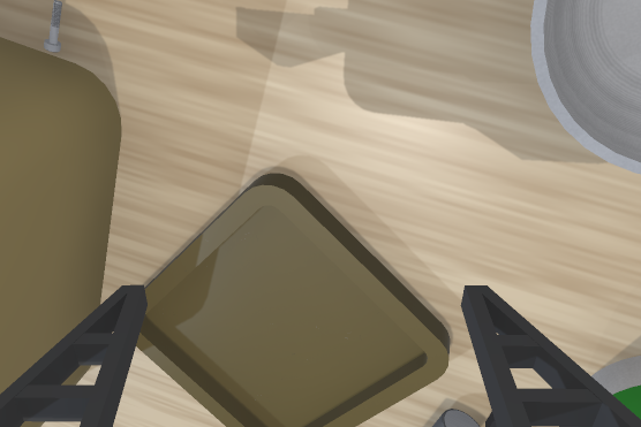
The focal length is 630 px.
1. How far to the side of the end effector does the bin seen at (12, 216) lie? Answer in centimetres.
8.4 centimetres left
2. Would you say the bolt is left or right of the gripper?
left
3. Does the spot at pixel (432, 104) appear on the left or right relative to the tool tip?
right
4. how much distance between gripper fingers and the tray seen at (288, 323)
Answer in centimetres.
12.5 centimetres
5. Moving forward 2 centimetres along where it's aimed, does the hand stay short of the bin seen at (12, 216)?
yes
